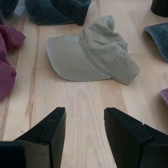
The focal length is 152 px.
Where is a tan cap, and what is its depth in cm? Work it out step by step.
Location: (93, 51)
Edge pixels: (57, 74), (127, 45)
Span in the image = sqrt((127 - 57)^2 + (74 - 45)^2) = 76 px
Real span: about 17.4 cm
Depth = focal length * real span / span in the image = 152 * 17.4 / 76 = 34.8 cm
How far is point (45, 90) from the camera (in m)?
0.321
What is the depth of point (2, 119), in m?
0.283
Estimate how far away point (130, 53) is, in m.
0.388
